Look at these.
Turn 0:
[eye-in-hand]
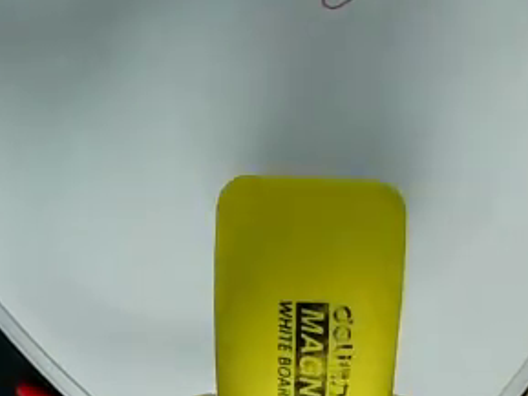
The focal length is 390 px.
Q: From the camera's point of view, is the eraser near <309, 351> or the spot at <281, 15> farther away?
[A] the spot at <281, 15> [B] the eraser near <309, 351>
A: A
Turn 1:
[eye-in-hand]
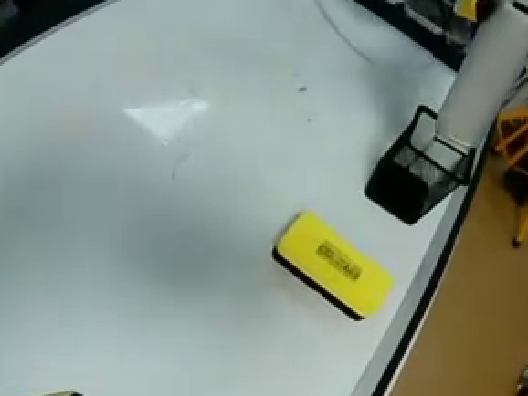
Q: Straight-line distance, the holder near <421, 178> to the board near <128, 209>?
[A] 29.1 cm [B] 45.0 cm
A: A
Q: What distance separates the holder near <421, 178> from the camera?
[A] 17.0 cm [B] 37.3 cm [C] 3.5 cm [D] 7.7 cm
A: B
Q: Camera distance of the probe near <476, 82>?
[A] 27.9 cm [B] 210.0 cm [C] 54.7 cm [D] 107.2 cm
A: A
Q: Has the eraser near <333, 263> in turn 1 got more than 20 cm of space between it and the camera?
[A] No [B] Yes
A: B
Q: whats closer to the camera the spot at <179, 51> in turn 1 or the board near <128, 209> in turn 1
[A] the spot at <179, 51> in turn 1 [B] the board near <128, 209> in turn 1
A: B
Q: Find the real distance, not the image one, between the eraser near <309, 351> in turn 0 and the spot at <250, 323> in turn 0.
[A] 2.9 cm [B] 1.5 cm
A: B
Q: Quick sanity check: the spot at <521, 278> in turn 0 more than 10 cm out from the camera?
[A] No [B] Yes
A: B
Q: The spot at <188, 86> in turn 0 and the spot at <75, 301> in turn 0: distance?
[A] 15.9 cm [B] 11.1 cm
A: A
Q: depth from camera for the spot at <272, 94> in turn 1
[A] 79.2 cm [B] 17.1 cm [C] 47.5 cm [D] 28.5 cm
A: C
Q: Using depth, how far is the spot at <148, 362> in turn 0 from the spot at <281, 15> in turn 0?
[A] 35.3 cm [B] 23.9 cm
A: B
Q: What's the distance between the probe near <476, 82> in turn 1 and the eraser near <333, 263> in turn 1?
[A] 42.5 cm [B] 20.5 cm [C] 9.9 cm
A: B
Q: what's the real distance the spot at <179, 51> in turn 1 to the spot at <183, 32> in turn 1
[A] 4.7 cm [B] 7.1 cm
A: A
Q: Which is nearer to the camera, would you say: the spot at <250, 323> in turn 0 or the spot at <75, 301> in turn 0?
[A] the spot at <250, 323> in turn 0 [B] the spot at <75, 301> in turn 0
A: A
